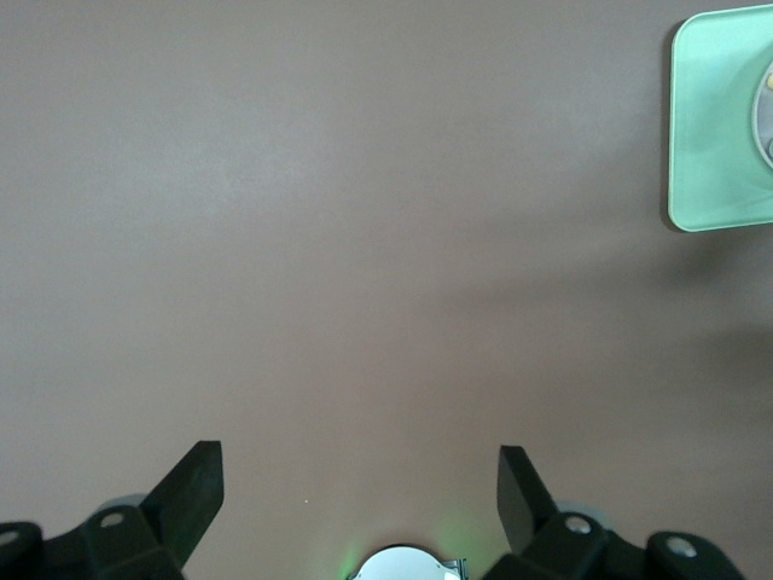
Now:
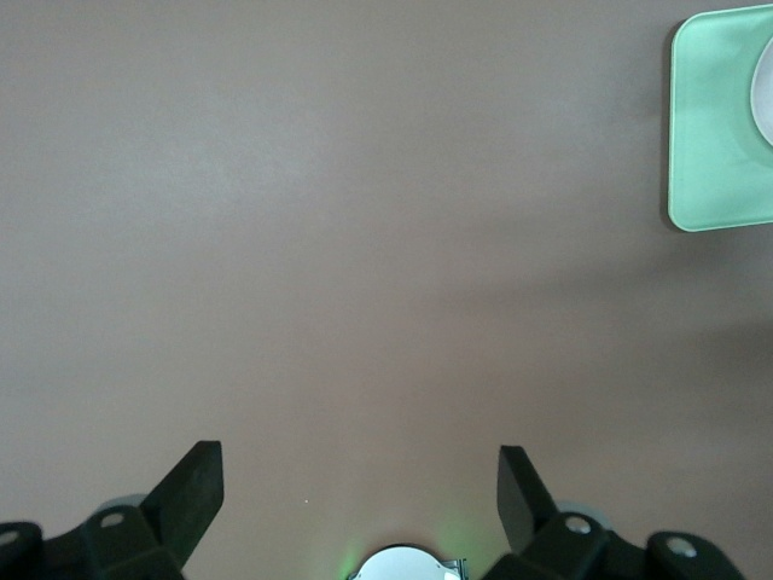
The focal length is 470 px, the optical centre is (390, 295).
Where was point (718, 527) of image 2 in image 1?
[718, 526]
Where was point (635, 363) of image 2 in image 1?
[635, 362]
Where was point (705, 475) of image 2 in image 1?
[705, 475]
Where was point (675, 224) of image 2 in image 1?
[675, 224]
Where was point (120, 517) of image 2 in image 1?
on the gripper
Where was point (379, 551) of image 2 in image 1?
[380, 551]
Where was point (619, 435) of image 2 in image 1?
[619, 435]
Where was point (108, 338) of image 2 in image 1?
[107, 339]
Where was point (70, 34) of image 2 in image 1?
[70, 34]
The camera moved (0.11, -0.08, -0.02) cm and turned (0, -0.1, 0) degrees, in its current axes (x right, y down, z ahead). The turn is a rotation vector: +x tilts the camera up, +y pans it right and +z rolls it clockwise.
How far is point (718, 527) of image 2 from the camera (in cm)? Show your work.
Match in image 1: (718, 526)
Lens distortion: small
With the camera's turn undone = (718, 526) rotated by (0, 0.1, 0) degrees = (719, 526)
Disparity in x = 719 - 718 = 1 px, too small to triangulate
Estimated depth ≈ 73.5 cm
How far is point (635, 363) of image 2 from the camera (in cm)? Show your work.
Match in image 1: (635, 362)
Lens distortion: small
With the camera's turn undone = (635, 362) rotated by (0, 0.1, 0) degrees = (636, 362)
Disparity in x = 636 - 635 = 1 px, too small to triangulate
Estimated depth ≈ 67.3 cm
